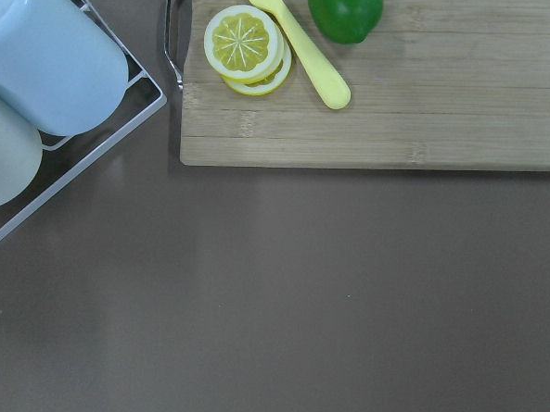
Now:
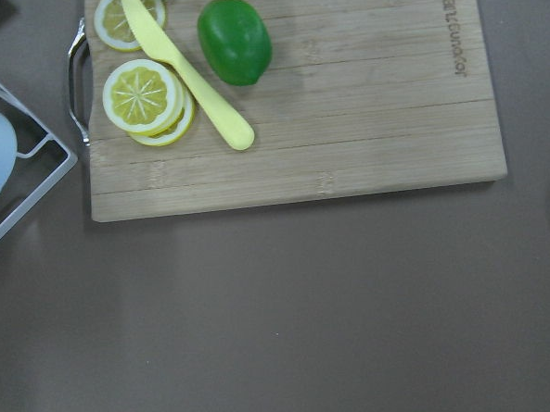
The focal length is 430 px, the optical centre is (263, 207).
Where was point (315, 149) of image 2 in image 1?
[409, 117]
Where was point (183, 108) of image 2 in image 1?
[282, 60]
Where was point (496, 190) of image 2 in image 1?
out of view
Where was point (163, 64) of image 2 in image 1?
[266, 13]
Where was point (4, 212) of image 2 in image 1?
[90, 144]
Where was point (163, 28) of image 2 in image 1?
out of view
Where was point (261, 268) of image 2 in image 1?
[338, 229]
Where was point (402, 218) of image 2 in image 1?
[485, 198]
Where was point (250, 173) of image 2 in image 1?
[341, 134]
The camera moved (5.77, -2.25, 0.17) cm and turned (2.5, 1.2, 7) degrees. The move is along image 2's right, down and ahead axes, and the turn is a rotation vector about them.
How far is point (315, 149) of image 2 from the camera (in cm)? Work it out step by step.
Same point in image 1: (409, 117)
Lens distortion: small
With the camera's turn undone = (409, 117) rotated by (-2.5, -1.2, -7) degrees = (387, 121)
Shift in x = 387 − 315 = 72 px
Pixels from centre = 387 − 263 = 124 px
Depth = (focal length × move right − pixels from centre × move ahead) / shift = (430 × 5.77 − 124 × 0.17) / 72 = (2481.1 − 21.08) / 72 = 2460.02 / 72 = 34.2 cm
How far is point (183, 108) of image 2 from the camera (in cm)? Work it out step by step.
Same point in image 1: (282, 60)
Lens distortion: small
With the camera's turn undone = (282, 60) rotated by (-2.5, -1.2, -7) degrees = (256, 80)
Shift in x = 256 − 183 = 73 px
Pixels from centre = 256 − 263 = -7 px
Depth = (focal length × move right − pixels from centre × move ahead) / shift = (430 × 5.77 − (-7) × 0.17) / 73 = (2481.1 − (-1.19)) / 73 = 2482.29 / 73 = 34.0 cm
